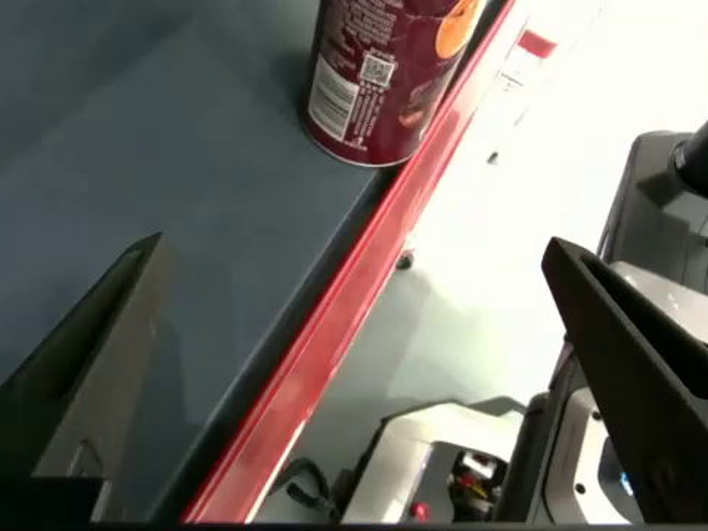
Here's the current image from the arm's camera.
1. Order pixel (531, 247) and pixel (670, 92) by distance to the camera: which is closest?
pixel (531, 247)
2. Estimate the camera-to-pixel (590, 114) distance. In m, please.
1.84
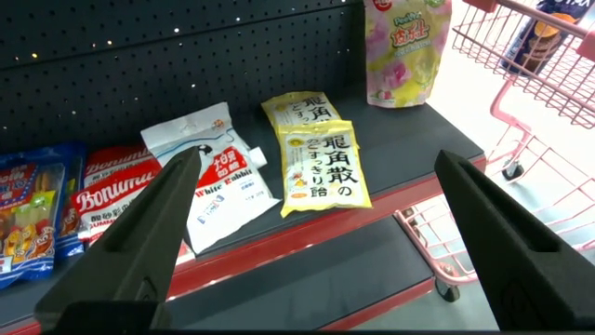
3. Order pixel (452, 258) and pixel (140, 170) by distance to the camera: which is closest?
pixel (140, 170)
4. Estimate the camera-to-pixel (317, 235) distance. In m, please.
0.46
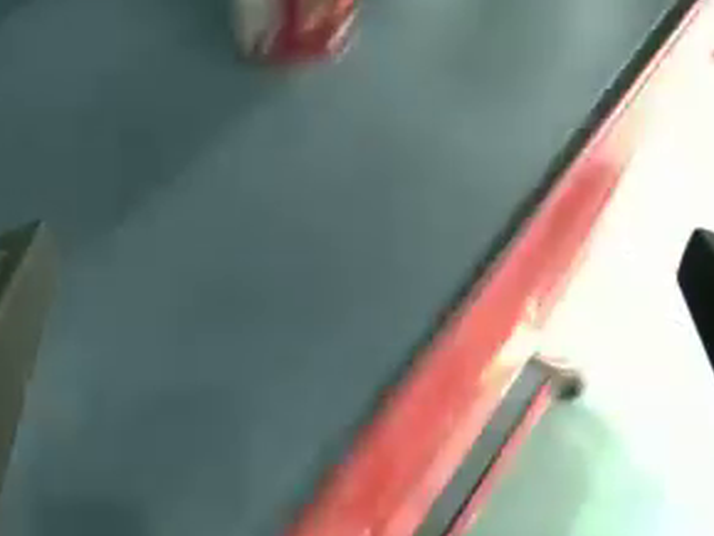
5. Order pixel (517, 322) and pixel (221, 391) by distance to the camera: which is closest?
pixel (221, 391)
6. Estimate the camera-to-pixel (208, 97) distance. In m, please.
0.40
